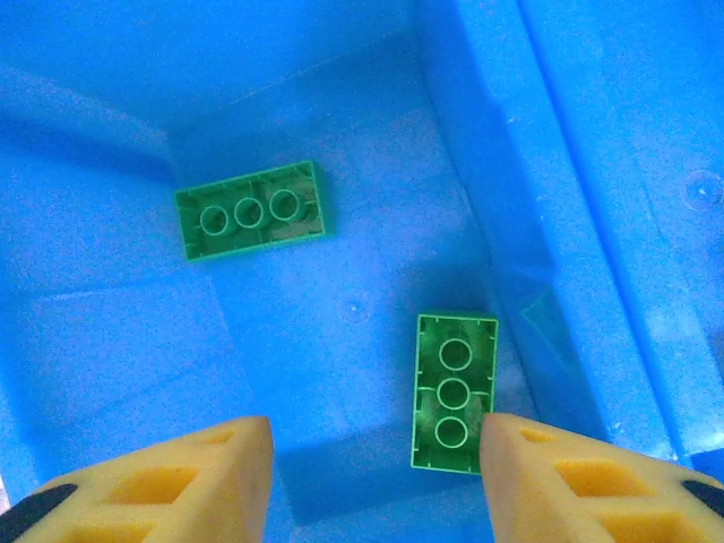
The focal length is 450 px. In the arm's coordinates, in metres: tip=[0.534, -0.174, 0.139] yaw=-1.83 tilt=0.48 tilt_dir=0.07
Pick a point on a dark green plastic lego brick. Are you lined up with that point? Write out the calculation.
Dark green plastic lego brick: at (456, 344)
Spot straight below the gripper: (410, 358)
Gap right in the image: about 0.019 m
Gap up in the image: about 0.006 m
Image right, in the arm's axes = (cos(yaw), sin(yaw)) = (cos(-1.83), sin(-1.83)) = (-0.256, -0.967)
Image up, in the arm's axes = (-sin(yaw), cos(yaw)) = (0.967, -0.256)
Move = gap right * image right + gap up * image up = 0.019 * (-0.256, -0.967) + 0.006 * (0.967, -0.256) = (0.001, -0.020) m
Target = tip + move = (0.534, -0.174) + (0.001, -0.020) = (0.535, -0.194) m
Length of the move = sqrt(0.001^2 + (-0.020)^2) = 0.02002 m
Lined up (within 0.02 m)? 0.02002 >= 0.02, so no
